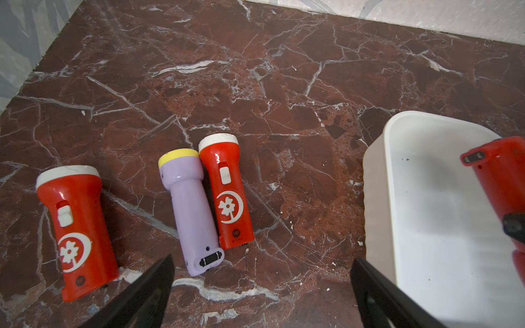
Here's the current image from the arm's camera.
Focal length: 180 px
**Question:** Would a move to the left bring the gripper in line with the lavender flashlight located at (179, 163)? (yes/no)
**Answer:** Yes.

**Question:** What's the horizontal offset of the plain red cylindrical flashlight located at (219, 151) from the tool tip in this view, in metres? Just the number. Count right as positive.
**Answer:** -0.046

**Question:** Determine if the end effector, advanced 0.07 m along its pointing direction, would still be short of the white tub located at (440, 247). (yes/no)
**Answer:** Yes.

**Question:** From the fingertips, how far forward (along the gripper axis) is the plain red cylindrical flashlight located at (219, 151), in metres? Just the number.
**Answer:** 0.127

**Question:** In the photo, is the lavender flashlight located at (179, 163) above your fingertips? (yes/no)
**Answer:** Yes.

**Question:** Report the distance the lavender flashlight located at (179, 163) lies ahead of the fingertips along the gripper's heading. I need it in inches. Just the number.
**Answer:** 4.4

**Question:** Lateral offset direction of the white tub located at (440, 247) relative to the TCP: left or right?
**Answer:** right

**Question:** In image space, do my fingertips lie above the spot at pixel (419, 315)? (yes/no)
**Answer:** Yes.

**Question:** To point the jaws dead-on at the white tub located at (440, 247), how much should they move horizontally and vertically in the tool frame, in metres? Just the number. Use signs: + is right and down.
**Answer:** (0.225, 0.105)

